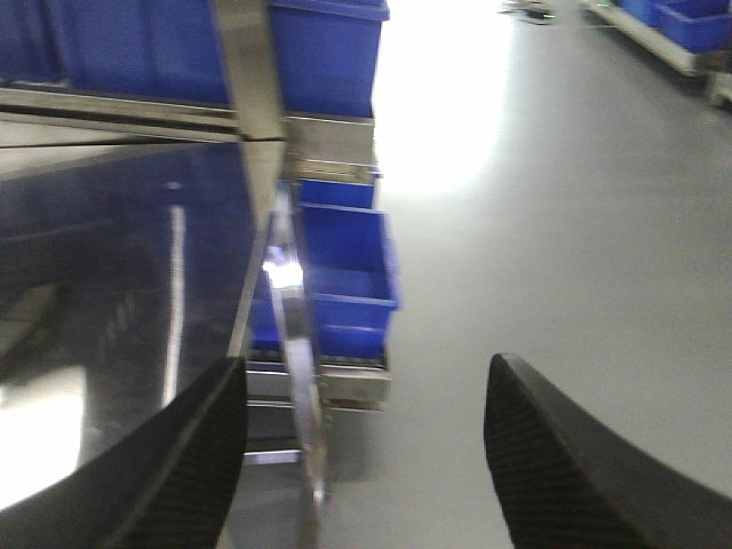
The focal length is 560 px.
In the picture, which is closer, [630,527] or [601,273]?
[630,527]

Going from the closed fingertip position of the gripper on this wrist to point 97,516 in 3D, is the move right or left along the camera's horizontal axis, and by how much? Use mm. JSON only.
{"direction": "left", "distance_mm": 30}

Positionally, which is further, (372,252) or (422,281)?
(422,281)

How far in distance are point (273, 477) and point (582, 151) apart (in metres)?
2.013

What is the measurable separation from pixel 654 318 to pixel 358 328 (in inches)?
37.97

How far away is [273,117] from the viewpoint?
754 mm

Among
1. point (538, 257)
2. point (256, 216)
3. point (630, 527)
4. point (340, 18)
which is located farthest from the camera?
point (538, 257)

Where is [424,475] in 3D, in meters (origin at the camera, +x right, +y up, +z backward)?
(0.129, -0.474, -1.223)

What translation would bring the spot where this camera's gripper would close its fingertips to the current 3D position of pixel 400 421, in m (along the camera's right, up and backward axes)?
(0.085, -0.365, -1.227)

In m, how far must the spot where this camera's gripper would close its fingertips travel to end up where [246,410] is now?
0.026

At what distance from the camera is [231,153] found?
0.742m

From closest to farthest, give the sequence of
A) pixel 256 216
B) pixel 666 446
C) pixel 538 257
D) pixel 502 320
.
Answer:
1. pixel 256 216
2. pixel 666 446
3. pixel 502 320
4. pixel 538 257

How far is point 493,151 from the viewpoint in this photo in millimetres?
2541

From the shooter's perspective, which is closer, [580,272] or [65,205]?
[65,205]

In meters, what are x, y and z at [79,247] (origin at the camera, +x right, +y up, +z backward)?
(-0.287, 0.008, -0.572)

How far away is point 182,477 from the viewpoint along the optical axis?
7.9 centimetres

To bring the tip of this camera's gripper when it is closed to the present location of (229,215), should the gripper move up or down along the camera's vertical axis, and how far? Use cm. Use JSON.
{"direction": "up", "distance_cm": 7.4}

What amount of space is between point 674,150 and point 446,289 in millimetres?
1449

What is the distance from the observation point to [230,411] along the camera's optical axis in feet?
0.345

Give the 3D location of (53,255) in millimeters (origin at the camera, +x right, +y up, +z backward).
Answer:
(-307, 0, -562)

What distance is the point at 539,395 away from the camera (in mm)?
98

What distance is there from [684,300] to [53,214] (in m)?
1.685

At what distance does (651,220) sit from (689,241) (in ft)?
0.534

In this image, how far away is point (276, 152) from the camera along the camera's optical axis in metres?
0.742

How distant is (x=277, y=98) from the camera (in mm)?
740

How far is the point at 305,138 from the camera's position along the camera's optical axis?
0.822 metres

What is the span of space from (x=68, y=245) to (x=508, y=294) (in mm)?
1391
